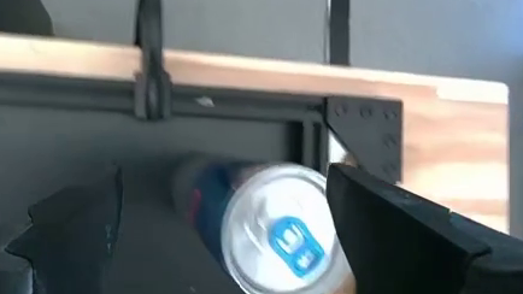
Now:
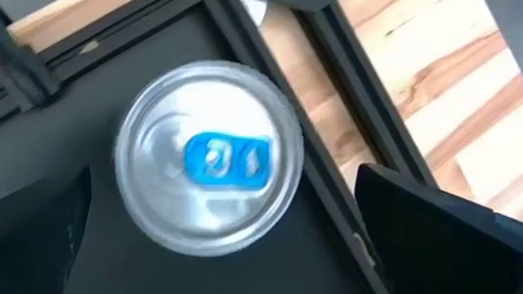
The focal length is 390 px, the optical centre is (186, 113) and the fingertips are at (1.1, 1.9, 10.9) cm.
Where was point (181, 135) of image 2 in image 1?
[278, 208]
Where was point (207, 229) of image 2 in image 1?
[257, 283]
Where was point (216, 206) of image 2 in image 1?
[271, 270]
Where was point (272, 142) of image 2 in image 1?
[327, 256]
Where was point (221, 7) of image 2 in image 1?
[312, 134]
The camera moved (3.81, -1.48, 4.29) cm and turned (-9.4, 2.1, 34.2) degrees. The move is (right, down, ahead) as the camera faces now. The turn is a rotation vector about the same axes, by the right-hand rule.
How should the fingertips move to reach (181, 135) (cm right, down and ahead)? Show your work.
Same point in image 1: (278, 208)
Lens distortion: small
With the camera's turn undone = (278, 208) rotated by (9.4, -2.1, -34.2) degrees = (281, 83)
Shift in x = 281 - 181 = 100 px
Pixels from centre = 281 - 186 = 95 px
Depth = (focal length * move right - pixels from centre * move ahead) / shift = (390 * 3.81 - 95 * 4.29) / 100 = (1485.9 - 407.55) / 100 = 1078.35 / 100 = 10.8 cm
Right of the camera = (x - centre x) * depth / focal length = (181 - 186) * 10.8 / 390 = -0.1 cm
Down from the camera = (y - centre y) * depth / focal length = (135 - 113) * 10.8 / 390 = 0.6 cm
Offset = (right, down, depth) - fingertips = (-0.1, 0.6, 10.8) - (1.1, 1.9, 10.9) = (-1.2, -1.3, -0.1) cm
Between the fingers? maybe
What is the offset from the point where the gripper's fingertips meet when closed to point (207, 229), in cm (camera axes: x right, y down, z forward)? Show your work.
Same point in image 1: (257, 283)
Lens distortion: small
With the camera's turn undone = (257, 283) rotated by (9.4, -2.1, -34.2) degrees = (301, 153)
Shift in x = 301 - 207 = 94 px
Pixels from centre = 301 - 186 = 115 px
Depth = (focal length * move right - pixels from centre * move ahead) / shift = (390 * 3.81 - 115 * 4.29) / 94 = (1485.9 - 493.35) / 94 = 992.55 / 94 = 10.6 cm
Right of the camera = (x - centre x) * depth / focal length = (207 - 186) * 10.6 / 390 = 0.6 cm
Down from the camera = (y - centre y) * depth / focal length = (229 - 113) * 10.6 / 390 = 3.2 cm
Offset = (right, down, depth) - fingertips = (0.6, 3.2, 10.6) - (1.1, 1.9, 10.9) = (-0.5, 1.3, -0.3) cm
Between the fingers? maybe
